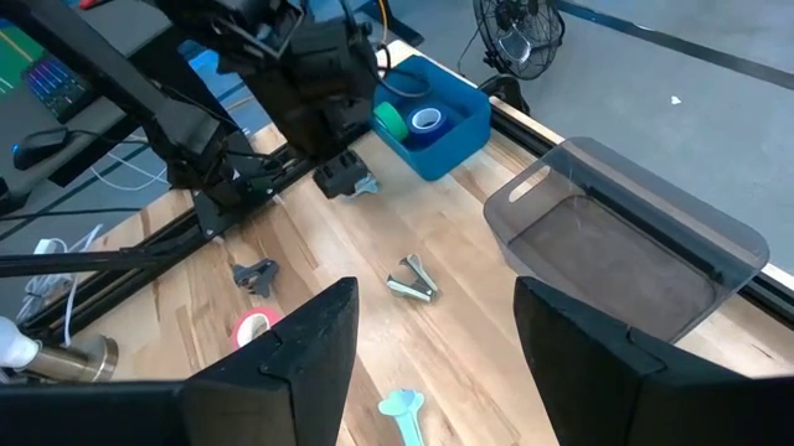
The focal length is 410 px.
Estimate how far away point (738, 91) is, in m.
1.50
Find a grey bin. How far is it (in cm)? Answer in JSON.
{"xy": [602, 231], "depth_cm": 43.3}
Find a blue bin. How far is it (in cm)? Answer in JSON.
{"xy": [455, 98], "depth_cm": 57.8}
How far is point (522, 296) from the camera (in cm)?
10.0
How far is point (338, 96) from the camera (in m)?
0.38
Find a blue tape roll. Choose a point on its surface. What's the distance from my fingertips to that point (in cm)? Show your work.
Where the fingertips would meet: pixel (444, 294), depth ≈ 10.9 cm
Blue tape roll: pixel (428, 119), depth ≈ 58.8 cm
Ahead = object depth - fingertip depth = 58.8 - 10.9 = 47.9 cm
Right of the fingertips ≈ 2.4 cm
Down from the fingertips ≈ -17.3 cm
Total distance = √(ahead² + right² + down²) = √(47.9² + 2.4² + (-17.3)²) = 51.0 cm
